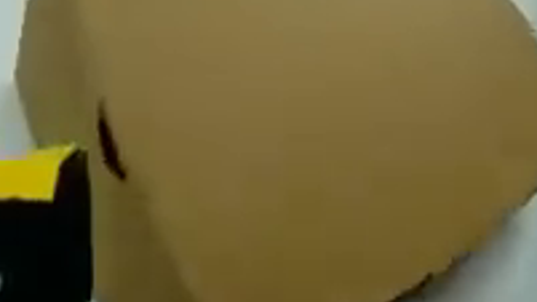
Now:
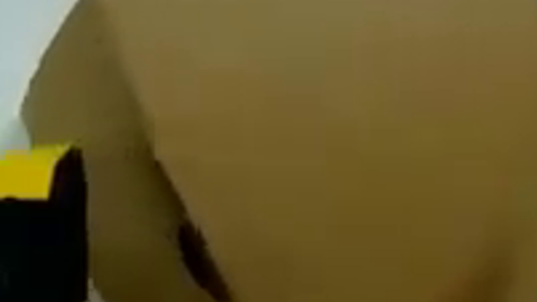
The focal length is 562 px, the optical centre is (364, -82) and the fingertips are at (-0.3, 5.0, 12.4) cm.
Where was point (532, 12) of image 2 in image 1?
[490, 0]
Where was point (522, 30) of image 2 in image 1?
[479, 16]
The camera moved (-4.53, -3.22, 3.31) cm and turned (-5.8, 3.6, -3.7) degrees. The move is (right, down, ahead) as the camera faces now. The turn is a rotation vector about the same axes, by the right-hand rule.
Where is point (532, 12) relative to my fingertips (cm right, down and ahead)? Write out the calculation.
Match in image 1: (490, 0)
Lens distortion: small
With the camera's turn undone = (490, 0) rotated by (5.8, -3.6, 3.7) degrees = (449, -51)
Disparity in x = 449 - 532 = -83 px
Pixels from centre = 449 - 364 = 85 px
Depth = (focal length * move right - pixels from centre * move ahead) / disparity = (562 * (-4.53) - 85 * 3.31) / (-83) = (-2545.86 - 281.35) / (-83) = -2827.21 / (-83) = 34.1 cm
Right of the camera ≈ 10.7 cm
Down from the camera ≈ 5.9 cm
Offset = (right, down, depth) - fingertips = (10.7, 5.9, 34.1) - (-0.3, 5.0, 12.4) = (11.0, 0.9, 21.7) cm
Between the fingers? no
